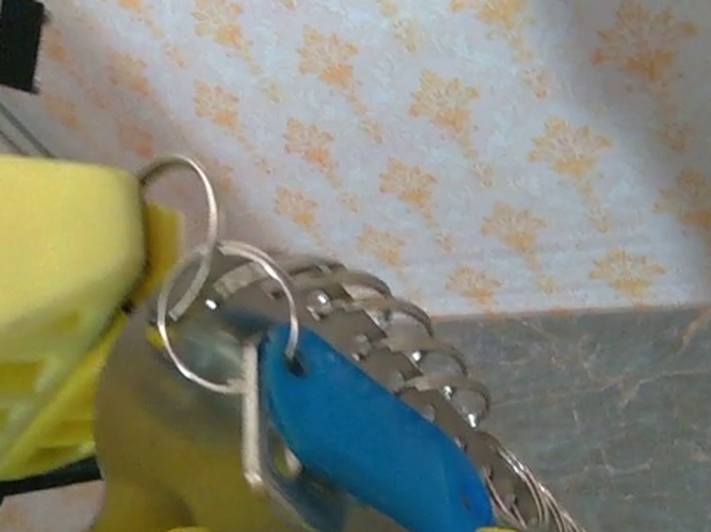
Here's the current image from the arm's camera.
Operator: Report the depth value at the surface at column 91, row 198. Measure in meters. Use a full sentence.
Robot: The distance between the lens and the surface at column 91, row 198 is 0.089 meters.
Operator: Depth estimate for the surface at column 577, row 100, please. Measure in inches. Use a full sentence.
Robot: From the viewpoint of this photo, the surface at column 577, row 100 is 17.8 inches away.
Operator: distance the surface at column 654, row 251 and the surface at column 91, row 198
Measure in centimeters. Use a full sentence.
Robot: Measured point to point, the surface at column 654, row 251 and the surface at column 91, row 198 are 49.9 centimeters apart.
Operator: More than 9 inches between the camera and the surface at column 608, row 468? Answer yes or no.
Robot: Yes
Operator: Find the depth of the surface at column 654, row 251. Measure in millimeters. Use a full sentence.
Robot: From where the picture was taken, the surface at column 654, row 251 is about 516 millimeters away.
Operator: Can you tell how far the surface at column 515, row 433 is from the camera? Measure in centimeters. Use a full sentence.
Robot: Relative to the camera, the surface at column 515, row 433 sits at a depth of 53.5 centimeters.
